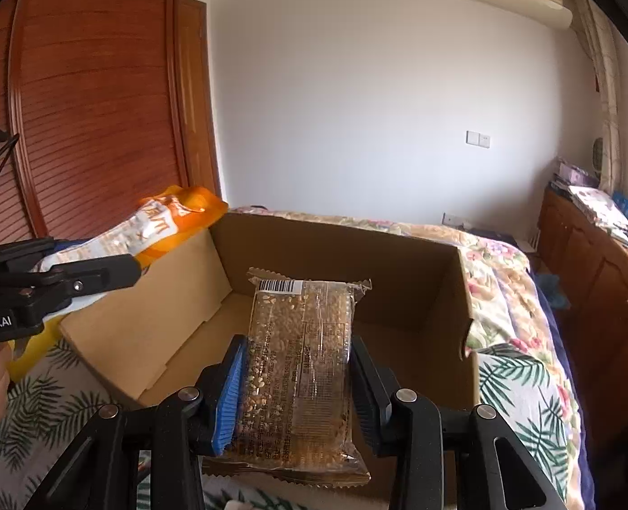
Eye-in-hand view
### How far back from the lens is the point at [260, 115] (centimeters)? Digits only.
180.6

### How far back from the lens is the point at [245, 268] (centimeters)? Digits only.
35.2

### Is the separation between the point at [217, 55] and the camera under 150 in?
yes

